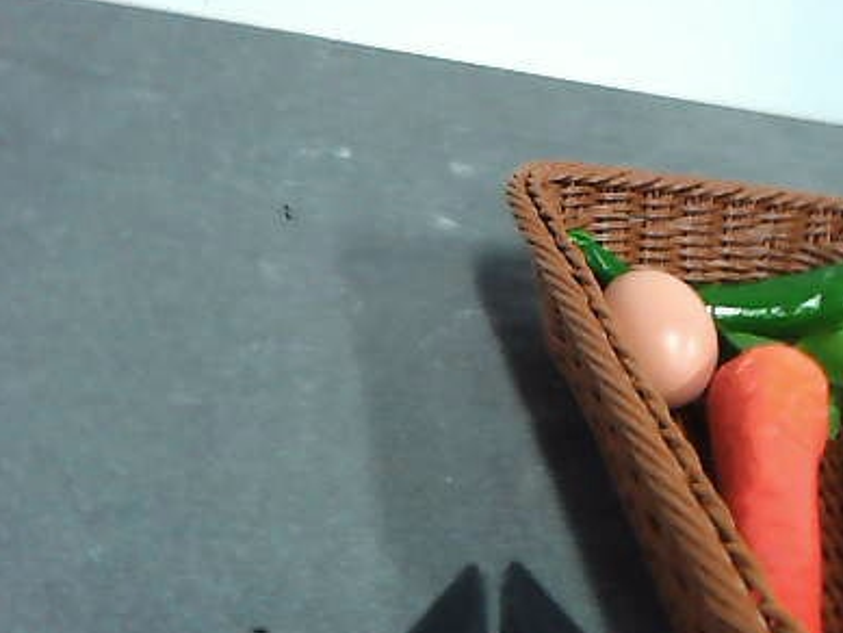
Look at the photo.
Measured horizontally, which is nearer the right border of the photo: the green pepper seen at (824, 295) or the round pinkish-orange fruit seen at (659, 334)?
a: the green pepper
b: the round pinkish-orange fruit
a

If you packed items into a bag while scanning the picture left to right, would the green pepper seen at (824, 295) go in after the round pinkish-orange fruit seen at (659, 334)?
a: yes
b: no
a

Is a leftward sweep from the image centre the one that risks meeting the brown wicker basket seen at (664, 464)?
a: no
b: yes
a

